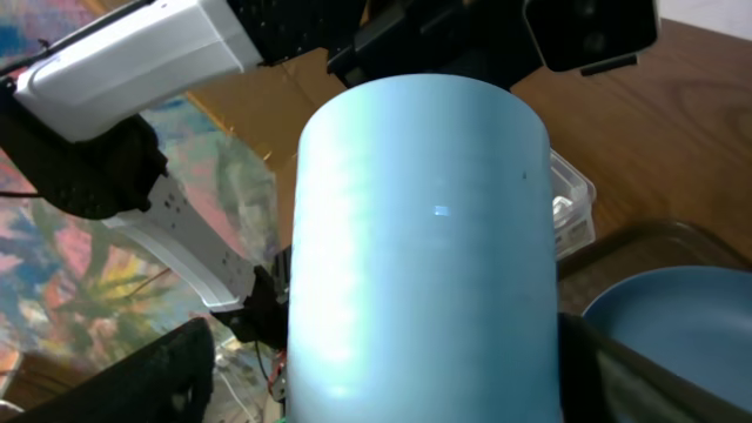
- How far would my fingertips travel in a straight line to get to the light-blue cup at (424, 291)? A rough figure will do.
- Around 3 centimetres.
